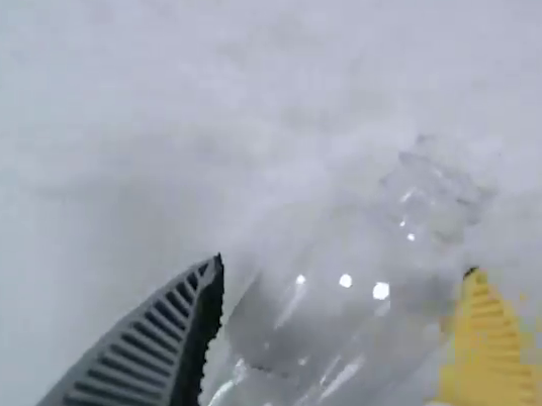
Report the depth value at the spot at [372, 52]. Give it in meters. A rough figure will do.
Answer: 0.10 meters.
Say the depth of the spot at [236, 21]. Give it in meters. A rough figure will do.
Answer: 0.10 meters.
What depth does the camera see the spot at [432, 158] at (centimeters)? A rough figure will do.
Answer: 11 centimeters.
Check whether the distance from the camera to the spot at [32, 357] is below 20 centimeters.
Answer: Yes.
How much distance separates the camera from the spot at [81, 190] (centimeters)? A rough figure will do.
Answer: 13 centimeters.
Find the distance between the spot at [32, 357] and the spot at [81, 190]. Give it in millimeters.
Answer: 78 millimeters.
